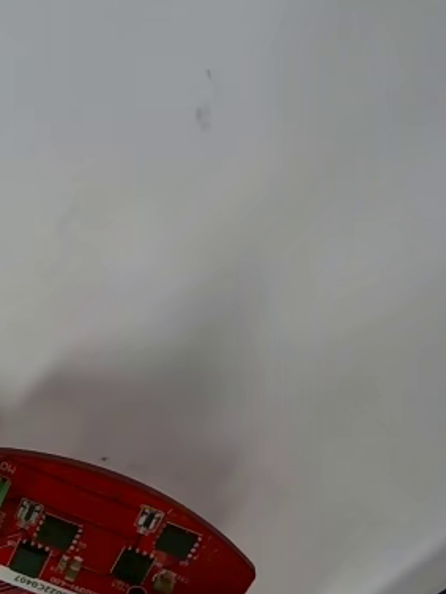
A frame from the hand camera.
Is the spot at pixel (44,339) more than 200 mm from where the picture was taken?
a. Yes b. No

b

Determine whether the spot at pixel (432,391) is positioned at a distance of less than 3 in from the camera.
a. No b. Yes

a

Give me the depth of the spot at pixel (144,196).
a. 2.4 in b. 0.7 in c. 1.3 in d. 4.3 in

d

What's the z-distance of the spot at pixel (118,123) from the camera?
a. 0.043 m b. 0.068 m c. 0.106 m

c

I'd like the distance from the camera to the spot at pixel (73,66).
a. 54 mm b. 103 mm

b

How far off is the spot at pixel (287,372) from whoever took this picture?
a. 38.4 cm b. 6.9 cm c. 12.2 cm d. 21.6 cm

c

